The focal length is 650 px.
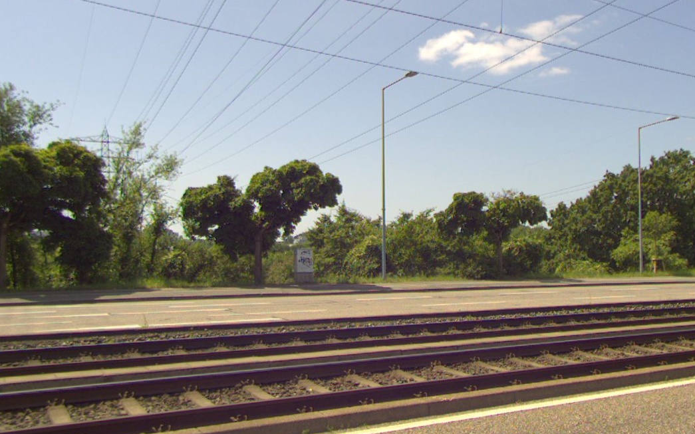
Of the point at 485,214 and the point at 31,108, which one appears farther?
the point at 485,214

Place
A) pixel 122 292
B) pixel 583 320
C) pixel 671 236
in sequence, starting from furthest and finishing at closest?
1. pixel 671 236
2. pixel 122 292
3. pixel 583 320

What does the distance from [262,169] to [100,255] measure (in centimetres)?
669

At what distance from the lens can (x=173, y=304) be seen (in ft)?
53.4

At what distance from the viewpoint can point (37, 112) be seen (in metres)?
26.0

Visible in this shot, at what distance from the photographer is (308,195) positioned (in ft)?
90.2

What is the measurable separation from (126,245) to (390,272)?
11.5 m

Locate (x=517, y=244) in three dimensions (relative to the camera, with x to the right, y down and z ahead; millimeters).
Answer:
(9979, 1563, 38357)

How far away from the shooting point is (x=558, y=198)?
48300mm

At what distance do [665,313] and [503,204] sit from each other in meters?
20.2

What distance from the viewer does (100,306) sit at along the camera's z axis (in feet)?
51.5

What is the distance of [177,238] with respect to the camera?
29.7 metres

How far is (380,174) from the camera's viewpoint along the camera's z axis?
29.4 metres

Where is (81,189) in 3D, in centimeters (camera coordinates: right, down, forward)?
(-927, -93, 2302)

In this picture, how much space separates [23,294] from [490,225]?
21.7m

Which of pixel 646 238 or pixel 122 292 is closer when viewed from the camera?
pixel 122 292

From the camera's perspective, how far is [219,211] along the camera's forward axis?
26.2 meters

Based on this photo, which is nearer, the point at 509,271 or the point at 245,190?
the point at 245,190

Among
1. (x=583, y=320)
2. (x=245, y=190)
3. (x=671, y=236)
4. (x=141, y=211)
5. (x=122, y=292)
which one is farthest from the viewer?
(x=671, y=236)

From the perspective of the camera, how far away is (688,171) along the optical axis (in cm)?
4651

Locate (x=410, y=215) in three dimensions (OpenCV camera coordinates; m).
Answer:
(3.29, -0.10, 33.92)

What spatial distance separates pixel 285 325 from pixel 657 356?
5.72 meters

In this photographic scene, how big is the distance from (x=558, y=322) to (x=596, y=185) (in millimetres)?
36001
